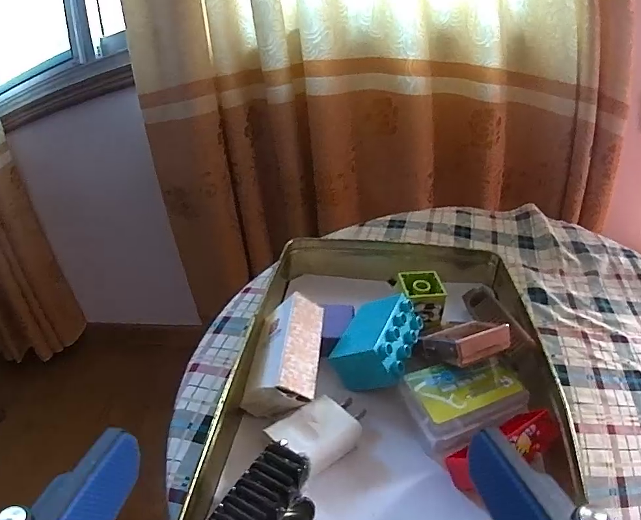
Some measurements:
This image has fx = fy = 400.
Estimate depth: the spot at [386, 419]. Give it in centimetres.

approximately 23.6 cm

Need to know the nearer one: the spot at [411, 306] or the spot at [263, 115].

the spot at [411, 306]

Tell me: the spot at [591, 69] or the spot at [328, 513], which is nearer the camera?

the spot at [328, 513]

